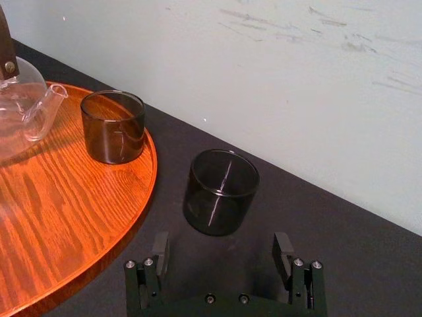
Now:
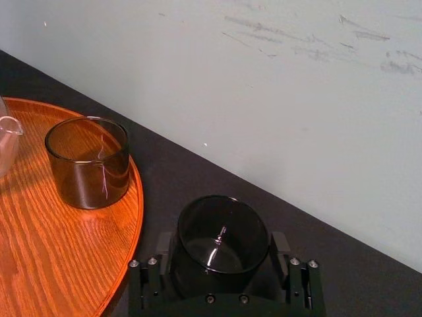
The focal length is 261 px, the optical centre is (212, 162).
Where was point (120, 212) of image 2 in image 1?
[138, 167]
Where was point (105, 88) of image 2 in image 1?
[117, 74]
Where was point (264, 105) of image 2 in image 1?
[253, 82]
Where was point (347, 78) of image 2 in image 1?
[317, 56]
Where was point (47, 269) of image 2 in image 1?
[86, 202]
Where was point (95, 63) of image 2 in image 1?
[108, 51]
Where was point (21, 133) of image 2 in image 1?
[66, 96]
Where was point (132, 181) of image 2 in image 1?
[145, 146]
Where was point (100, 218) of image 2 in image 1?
[122, 171]
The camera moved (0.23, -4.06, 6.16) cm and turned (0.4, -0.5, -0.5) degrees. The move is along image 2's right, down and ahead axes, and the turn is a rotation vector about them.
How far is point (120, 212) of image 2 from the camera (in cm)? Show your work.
In image 1: (138, 167)
Lens distortion: small
Without the rotation = (138, 167) rotated by (-0.4, 0.5, 0.5) degrees = (140, 168)
Shift in y = 168 - 212 = -44 px
Pixels from centre = 168 - 162 = 6 px
Depth = (focal length * move down - pixels from centre * move ahead) / shift = (261 * (-4.06) - 6 * 6.16) / (-44) = (-1059.66 - 36.96) / (-44) = -1096.62 / (-44) = 24.9 cm
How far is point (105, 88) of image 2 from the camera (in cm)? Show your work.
In image 1: (117, 74)
Lens distortion: small
Without the rotation = (117, 74) rotated by (-0.4, 0.5, 0.5) degrees = (121, 75)
Shift in x = 121 - 105 = 16 px
Pixels from centre = 121 - 212 = -91 px
Depth = (focal length * move right - pixels from centre * move ahead) / shift = (261 * 0.23 - (-91) * 6.16) / 16 = (60.03 - (-560.56)) / 16 = 620.59 / 16 = 38.8 cm
